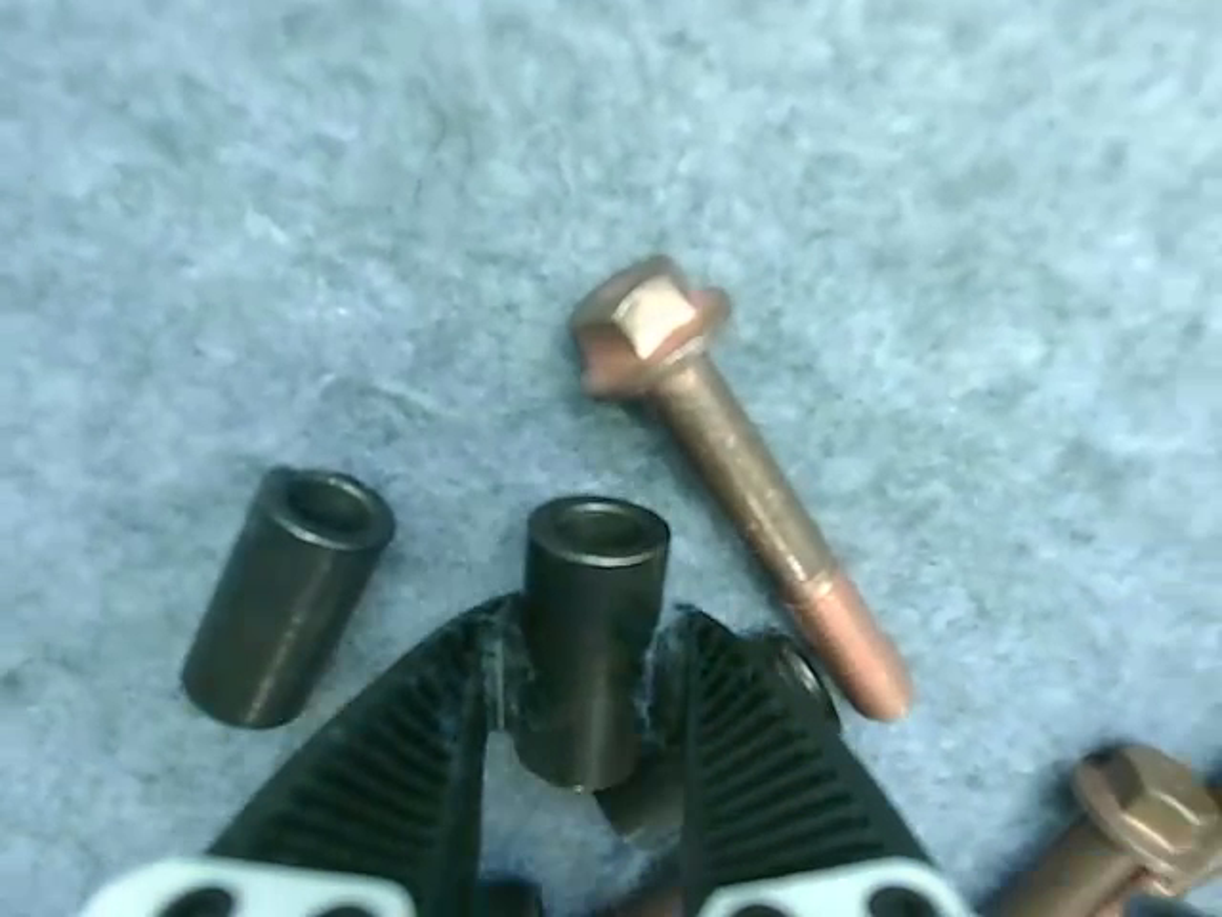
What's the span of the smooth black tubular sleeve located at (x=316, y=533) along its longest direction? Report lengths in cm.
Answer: ~3.8 cm.
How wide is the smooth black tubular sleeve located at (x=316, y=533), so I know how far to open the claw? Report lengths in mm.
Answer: ~17 mm.
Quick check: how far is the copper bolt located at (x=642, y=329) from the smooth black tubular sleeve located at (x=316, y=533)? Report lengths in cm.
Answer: ~4.9 cm.
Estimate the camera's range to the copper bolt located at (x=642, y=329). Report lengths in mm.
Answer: ~95 mm.
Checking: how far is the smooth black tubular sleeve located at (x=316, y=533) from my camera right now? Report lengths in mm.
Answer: ~108 mm.
